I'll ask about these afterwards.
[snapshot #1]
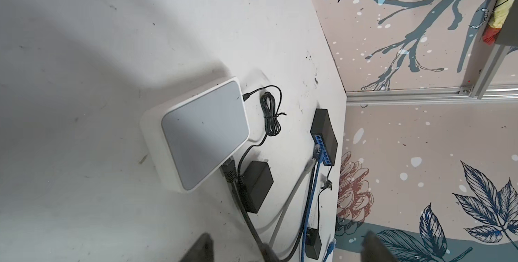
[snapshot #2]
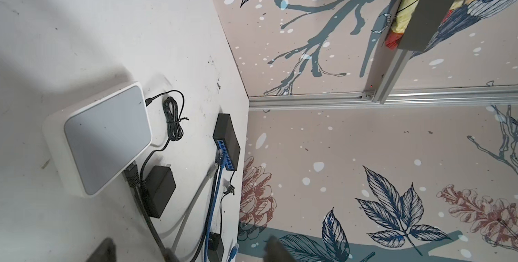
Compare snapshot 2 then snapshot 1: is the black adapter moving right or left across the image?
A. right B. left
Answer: A
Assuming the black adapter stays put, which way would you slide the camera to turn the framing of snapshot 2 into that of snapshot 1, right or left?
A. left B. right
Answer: A
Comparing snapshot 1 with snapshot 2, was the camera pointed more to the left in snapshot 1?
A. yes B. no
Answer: A
